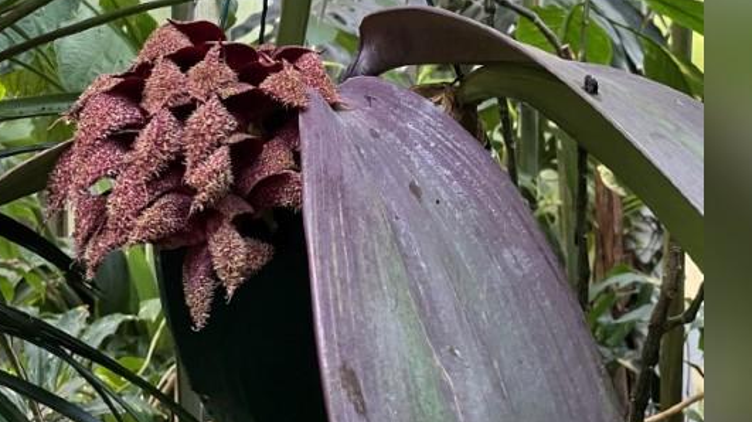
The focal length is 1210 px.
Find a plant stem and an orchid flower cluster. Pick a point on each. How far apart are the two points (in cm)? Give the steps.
Plant stem: at (89, 24), depth: about 135.1 cm
Orchid flower cluster: at (189, 155), depth: about 94.1 cm
Offset in the image plane: about 19.3 cm
Depth offset = 135.1 - 94.1 = 41.0 cm
Distance = sqrt(offset in the image plane^2 + depth offset^2) = sqrt(19.3^2 + 41.0^2) = 45.3 cm
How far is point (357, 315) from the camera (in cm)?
74.5
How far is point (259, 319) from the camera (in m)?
0.985
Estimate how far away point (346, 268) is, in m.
0.765
